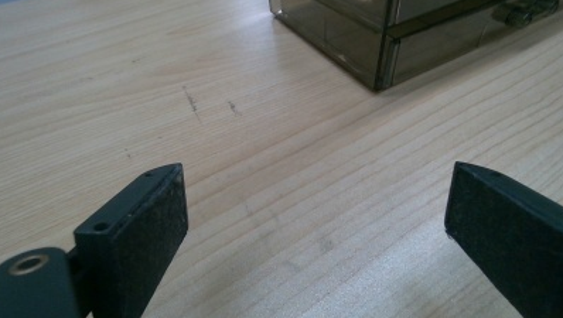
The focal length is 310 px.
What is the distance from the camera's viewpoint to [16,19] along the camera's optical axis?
0.296 meters

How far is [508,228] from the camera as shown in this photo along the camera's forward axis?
0.069 m

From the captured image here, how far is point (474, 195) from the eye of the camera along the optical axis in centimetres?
8.1

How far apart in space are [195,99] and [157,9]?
153 millimetres

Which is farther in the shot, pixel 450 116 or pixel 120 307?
pixel 450 116

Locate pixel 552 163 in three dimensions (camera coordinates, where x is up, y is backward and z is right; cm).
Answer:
(-0.2, -14.0, 12.6)

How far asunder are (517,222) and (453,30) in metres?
0.147

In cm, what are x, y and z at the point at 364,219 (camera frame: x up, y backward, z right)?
(-2.6, -12.9, 3.5)

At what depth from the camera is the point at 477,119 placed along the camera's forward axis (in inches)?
6.39

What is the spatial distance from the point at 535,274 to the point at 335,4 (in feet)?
0.522

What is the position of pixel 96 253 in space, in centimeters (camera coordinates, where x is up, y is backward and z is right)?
(-1.9, -6.0, -3.7)

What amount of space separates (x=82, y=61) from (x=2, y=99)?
5.7cm

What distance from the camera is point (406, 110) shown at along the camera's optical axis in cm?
17.1

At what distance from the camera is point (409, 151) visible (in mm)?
152

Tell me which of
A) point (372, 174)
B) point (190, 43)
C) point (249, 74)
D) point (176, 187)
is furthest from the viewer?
point (190, 43)

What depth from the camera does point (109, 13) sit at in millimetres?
289

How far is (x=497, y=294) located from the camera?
0.106m

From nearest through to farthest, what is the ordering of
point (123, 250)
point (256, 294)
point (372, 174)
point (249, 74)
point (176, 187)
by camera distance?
1. point (123, 250)
2. point (176, 187)
3. point (256, 294)
4. point (372, 174)
5. point (249, 74)

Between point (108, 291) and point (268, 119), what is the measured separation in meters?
0.126

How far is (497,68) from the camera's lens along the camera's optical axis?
7.47 inches

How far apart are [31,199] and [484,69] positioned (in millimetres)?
264

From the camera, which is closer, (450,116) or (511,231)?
(511,231)

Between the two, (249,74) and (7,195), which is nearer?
(7,195)
